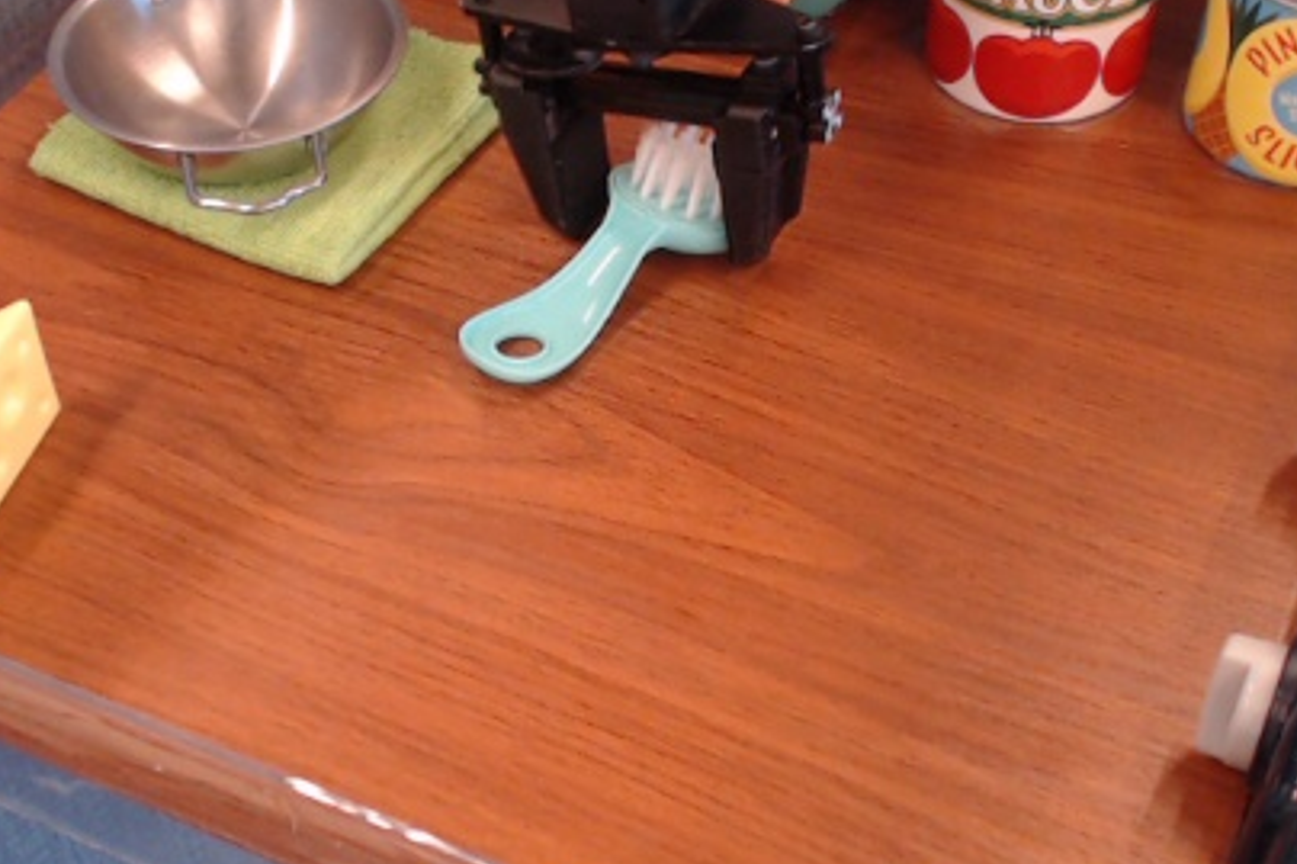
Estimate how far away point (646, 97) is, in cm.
49.9
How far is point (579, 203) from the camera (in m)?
0.538
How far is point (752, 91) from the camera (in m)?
0.479
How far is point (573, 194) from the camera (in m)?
0.534
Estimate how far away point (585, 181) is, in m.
0.539
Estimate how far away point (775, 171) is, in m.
0.485
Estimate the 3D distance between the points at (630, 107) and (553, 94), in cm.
2.1
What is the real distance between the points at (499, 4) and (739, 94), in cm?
6.8
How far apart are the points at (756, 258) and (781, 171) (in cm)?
3.1
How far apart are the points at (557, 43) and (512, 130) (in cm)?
2.6
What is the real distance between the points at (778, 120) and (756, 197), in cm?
2.3
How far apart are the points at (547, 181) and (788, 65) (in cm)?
7.9
